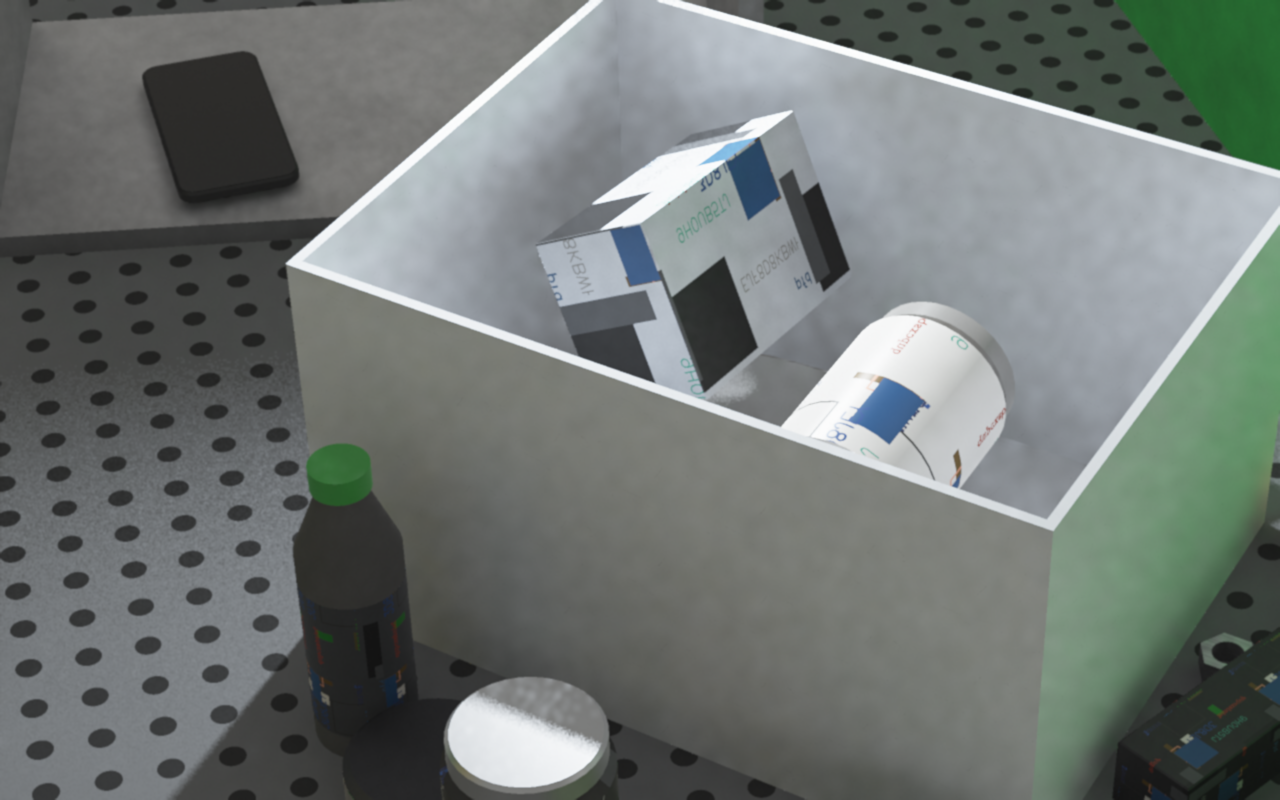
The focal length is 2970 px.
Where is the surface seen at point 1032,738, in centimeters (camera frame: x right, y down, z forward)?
(17.6, 15.1, 133.0)

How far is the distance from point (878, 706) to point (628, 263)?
0.816ft

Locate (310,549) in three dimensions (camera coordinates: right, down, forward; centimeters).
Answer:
(-15.5, 7.0, 139.5)

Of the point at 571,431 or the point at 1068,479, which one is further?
the point at 1068,479

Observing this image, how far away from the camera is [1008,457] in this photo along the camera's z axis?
64.25 inches

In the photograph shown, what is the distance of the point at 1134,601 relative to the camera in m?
1.404

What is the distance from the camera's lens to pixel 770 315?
1509 millimetres

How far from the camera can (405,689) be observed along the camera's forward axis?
1453 mm

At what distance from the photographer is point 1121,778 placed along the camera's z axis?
1418 millimetres

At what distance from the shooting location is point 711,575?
138.3 cm

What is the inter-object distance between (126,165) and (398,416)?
0.494m

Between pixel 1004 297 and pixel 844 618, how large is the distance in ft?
0.990

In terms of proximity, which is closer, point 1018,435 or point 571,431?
point 571,431

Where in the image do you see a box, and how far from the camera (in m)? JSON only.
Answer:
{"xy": [699, 257], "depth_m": 1.466}

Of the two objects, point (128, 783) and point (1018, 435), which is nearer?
point (128, 783)

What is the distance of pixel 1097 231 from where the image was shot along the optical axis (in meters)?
1.532

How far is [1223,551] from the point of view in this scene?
1.529 m

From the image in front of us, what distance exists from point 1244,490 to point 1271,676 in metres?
0.124
